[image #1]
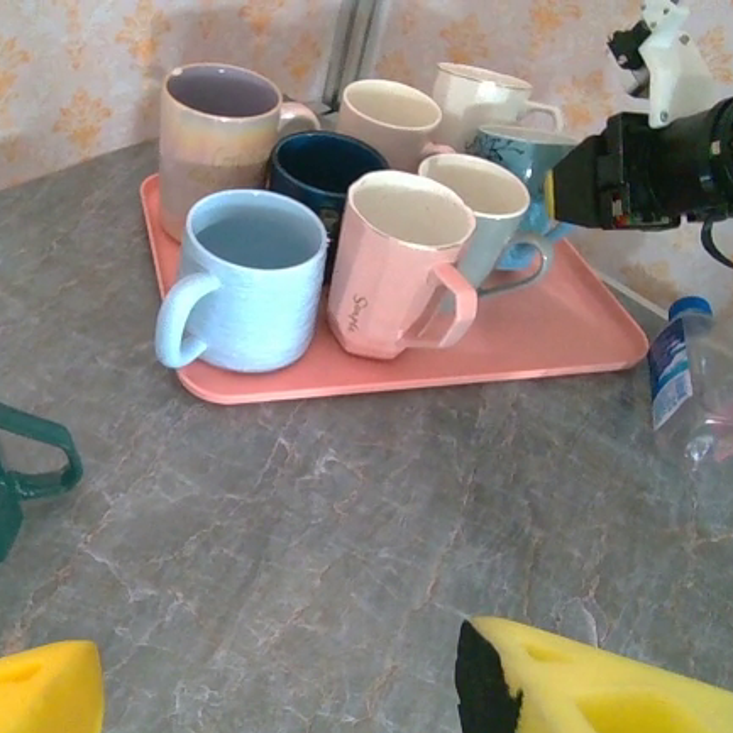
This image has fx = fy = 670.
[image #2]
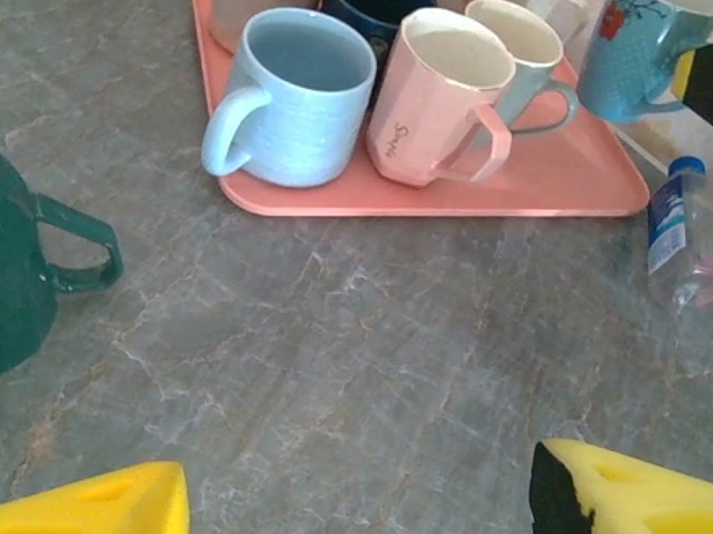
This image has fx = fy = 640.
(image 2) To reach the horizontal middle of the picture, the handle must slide right.
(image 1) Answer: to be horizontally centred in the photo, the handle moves right.
